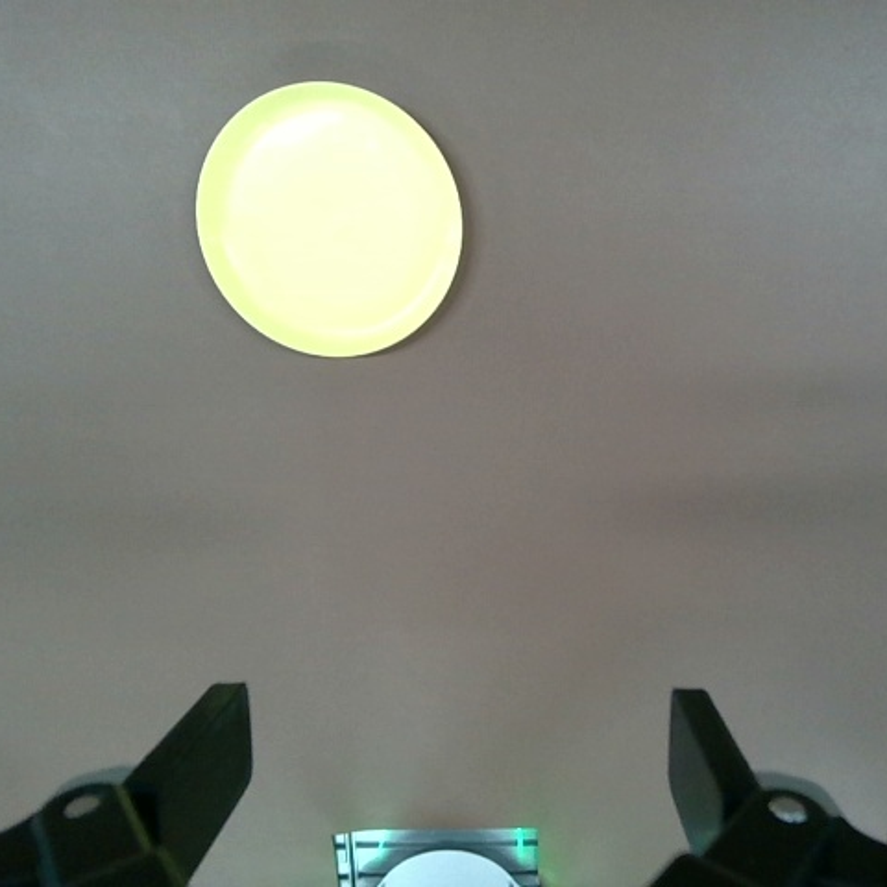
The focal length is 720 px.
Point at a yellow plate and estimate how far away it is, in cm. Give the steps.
Position in the image: (328, 193)
Edge pixels: (328, 84), (328, 355)
Size in the image = 355 - 84 = 271 px
Real size ≈ 18.5 cm
Distance = focal length × real size / size in the image = 720 × 18.5 / 271 = 49.2 cm
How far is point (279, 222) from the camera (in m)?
0.509
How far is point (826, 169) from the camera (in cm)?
51.1
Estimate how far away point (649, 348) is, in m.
0.545
